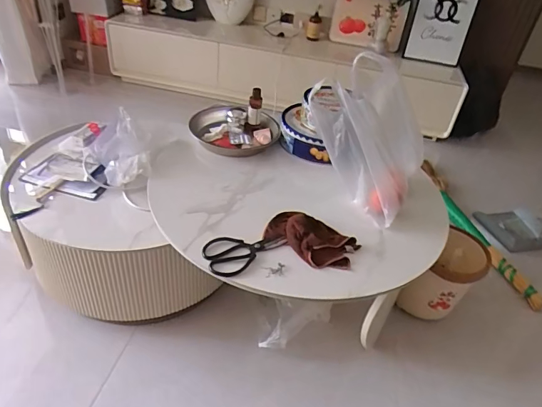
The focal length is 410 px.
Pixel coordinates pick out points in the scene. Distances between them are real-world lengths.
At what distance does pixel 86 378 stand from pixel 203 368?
30.3cm

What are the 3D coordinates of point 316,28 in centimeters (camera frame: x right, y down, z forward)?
(27.1, -104.6, 242.1)

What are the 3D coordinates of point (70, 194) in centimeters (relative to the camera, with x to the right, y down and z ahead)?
(-54.5, -2.4, 111.0)

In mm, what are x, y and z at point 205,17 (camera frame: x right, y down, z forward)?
(-380, -1081, 2357)

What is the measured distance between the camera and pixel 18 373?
3.502 feet

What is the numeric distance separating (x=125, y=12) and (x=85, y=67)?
1.401 feet

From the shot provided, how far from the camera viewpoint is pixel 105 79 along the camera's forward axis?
2.437 metres

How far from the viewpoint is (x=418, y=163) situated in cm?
108.1

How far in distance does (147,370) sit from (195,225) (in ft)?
1.493

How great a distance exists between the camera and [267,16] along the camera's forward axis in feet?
8.312

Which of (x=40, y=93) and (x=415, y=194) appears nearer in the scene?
(x=415, y=194)

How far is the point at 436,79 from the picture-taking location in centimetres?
229.5

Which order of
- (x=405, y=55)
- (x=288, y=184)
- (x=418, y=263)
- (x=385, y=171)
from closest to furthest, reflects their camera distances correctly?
(x=418, y=263) → (x=385, y=171) → (x=288, y=184) → (x=405, y=55)

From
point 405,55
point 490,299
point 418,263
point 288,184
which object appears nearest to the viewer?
point 418,263

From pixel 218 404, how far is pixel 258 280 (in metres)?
0.450

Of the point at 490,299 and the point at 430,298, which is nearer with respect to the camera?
the point at 430,298

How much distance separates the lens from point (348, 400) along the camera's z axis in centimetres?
106.5

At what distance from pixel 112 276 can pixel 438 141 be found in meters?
1.957

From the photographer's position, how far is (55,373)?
3.533 feet

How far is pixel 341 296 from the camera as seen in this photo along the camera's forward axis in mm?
827

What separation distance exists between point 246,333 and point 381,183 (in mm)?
567

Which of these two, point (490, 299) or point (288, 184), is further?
point (490, 299)

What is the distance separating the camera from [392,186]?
1.020 m
